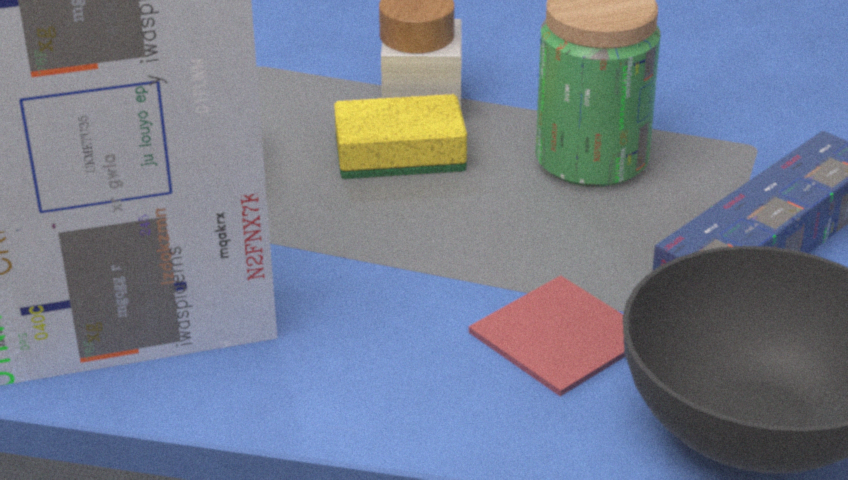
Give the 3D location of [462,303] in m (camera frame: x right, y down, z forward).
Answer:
(0.023, 0.038, 0.937)

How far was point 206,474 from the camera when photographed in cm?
84.9

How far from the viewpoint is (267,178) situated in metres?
1.051

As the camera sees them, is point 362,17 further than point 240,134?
Yes

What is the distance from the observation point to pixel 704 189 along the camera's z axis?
3.404 ft

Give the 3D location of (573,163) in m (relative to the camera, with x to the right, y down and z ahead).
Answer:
(0.099, -0.051, 1.027)

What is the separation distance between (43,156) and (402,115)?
31.7cm

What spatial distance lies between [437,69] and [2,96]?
1.245ft

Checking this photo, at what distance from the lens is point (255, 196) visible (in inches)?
33.47

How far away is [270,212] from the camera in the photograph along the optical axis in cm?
101.8

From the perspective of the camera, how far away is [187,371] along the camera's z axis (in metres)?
0.886

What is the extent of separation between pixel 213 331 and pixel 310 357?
2.27 inches

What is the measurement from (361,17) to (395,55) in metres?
0.179

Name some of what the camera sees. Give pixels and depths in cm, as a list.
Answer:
- jar (597, 89): 99.1 cm
- bowl (745, 355): 88.1 cm

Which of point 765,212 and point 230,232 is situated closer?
point 230,232

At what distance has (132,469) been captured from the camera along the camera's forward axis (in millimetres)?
859

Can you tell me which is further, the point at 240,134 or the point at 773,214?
the point at 773,214

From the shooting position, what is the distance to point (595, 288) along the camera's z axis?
948 mm
